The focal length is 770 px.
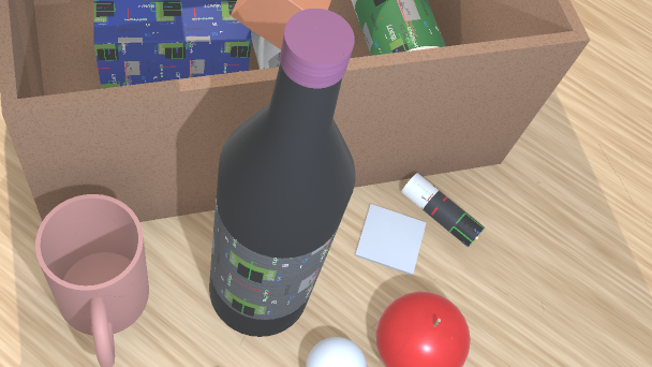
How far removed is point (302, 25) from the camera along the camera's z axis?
1.066 ft

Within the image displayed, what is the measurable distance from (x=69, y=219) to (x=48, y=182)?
0.028 meters

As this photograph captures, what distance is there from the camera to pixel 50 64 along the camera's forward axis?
646 millimetres

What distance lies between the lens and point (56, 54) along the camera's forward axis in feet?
2.138

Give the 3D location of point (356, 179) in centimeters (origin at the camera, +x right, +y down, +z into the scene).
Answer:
(2.5, -0.3, 62.8)

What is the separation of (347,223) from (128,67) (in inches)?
8.59

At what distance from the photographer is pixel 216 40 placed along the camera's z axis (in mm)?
602

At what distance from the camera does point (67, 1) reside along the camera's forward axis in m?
0.680

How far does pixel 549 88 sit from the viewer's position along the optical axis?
0.574 meters

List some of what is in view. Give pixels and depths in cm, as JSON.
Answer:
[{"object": "tile", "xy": [390, 239], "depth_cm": 61.9}, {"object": "bottle", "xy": [390, 3], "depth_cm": 65.8}]

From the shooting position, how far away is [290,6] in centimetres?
56.2

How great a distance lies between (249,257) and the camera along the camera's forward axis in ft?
1.458

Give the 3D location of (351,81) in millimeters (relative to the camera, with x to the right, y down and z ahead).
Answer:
(16, -66, 494)

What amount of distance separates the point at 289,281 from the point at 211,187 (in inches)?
5.20

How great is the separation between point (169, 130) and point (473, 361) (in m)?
0.286
